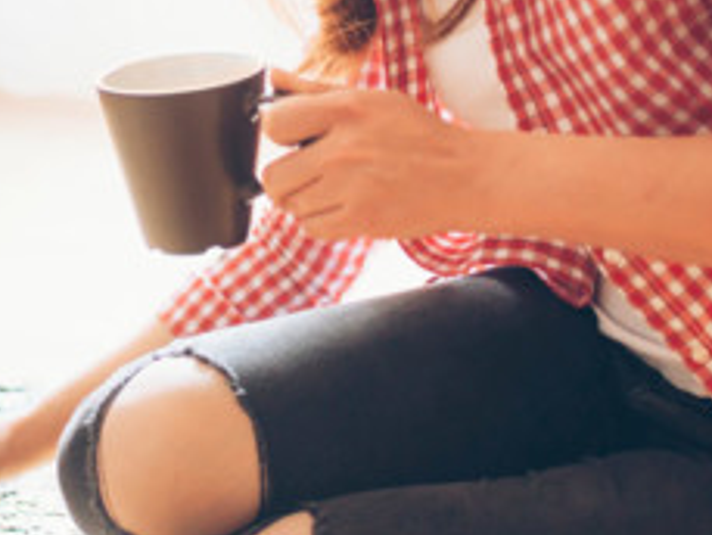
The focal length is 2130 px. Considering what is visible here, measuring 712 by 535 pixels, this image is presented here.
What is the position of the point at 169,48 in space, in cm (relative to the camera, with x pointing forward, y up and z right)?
(363, 38, -32)

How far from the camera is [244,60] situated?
1.33 metres

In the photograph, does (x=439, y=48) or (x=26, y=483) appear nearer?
(x=439, y=48)

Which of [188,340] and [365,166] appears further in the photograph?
[188,340]

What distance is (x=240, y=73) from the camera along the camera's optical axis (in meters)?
1.31

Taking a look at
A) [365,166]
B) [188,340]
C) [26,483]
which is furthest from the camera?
[26,483]

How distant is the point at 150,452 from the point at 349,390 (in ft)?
0.45

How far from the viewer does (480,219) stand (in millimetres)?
1222

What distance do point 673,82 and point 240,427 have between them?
1.15 feet

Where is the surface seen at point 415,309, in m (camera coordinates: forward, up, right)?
(1.47, -0.03, 0.04)

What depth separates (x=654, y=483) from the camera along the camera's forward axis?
4.31ft

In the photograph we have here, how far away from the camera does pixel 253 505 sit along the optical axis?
1374 millimetres

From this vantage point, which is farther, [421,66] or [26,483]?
[26,483]

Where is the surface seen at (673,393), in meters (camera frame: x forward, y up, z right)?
(1.41, -0.08, 0.20)

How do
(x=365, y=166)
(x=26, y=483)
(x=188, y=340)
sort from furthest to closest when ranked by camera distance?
(x=26, y=483) → (x=188, y=340) → (x=365, y=166)

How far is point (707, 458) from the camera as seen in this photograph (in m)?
1.35

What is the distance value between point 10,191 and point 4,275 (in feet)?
1.61

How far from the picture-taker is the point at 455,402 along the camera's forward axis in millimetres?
1418

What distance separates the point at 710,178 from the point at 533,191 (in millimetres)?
97

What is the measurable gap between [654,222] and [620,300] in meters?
0.32

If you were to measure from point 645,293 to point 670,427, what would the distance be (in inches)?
4.4

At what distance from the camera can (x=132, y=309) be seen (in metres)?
2.42

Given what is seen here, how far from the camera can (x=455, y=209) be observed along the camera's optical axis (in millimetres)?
1218
